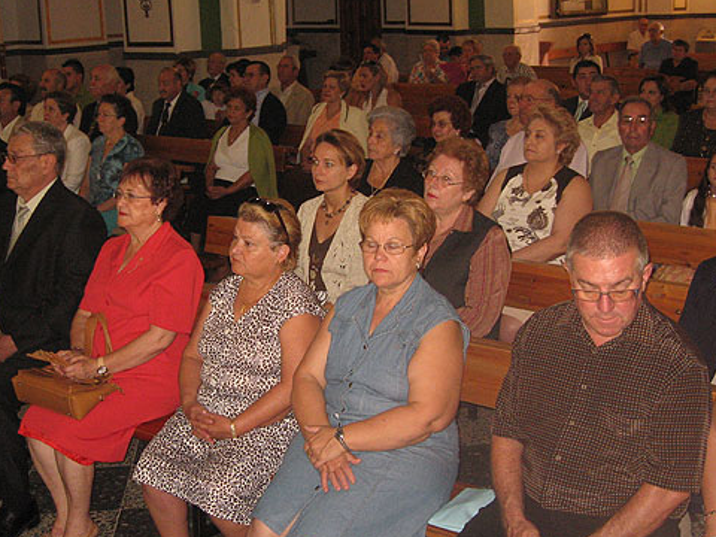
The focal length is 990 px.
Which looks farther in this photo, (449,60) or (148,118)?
(449,60)

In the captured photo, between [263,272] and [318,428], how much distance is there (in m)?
0.64

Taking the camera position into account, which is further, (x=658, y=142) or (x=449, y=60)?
(x=449, y=60)

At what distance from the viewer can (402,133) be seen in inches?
185

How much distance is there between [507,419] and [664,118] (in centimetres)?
467

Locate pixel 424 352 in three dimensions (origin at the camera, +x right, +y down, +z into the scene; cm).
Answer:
(19, 23, 277)

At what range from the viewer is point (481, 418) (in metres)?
4.58

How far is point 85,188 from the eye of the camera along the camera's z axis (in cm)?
631

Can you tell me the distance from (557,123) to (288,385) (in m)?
1.91

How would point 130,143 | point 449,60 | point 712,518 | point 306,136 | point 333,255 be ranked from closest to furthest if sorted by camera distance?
1. point 712,518
2. point 333,255
3. point 130,143
4. point 306,136
5. point 449,60

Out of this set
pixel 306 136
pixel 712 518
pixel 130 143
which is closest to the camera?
pixel 712 518

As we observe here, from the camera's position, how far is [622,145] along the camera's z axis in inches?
210

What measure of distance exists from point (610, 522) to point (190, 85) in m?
8.43

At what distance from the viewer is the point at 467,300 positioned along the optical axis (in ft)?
11.8

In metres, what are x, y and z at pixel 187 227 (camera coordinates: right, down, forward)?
(-1.24, -0.30, 7.20)

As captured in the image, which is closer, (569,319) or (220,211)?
(569,319)

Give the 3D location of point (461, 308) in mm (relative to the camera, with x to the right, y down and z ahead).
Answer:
(378, 144, 3615)

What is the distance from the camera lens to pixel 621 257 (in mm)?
2496

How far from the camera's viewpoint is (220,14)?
1165cm

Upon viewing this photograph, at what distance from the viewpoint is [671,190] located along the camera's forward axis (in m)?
5.01

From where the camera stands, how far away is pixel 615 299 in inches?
98.4

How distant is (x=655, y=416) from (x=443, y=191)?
147 centimetres

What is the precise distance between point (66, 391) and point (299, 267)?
3.68 feet
